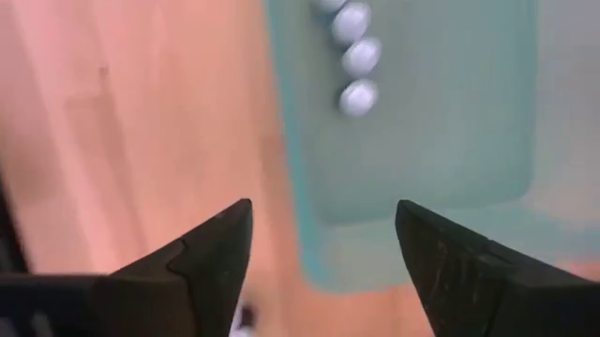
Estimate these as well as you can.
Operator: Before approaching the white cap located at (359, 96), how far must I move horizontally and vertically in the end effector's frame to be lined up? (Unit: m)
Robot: right: 0.023 m, up: 0.034 m
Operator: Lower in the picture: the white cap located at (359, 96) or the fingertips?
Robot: the fingertips
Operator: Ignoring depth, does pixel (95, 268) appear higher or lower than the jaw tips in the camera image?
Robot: lower
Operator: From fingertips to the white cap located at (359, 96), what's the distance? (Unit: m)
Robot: about 0.087 m
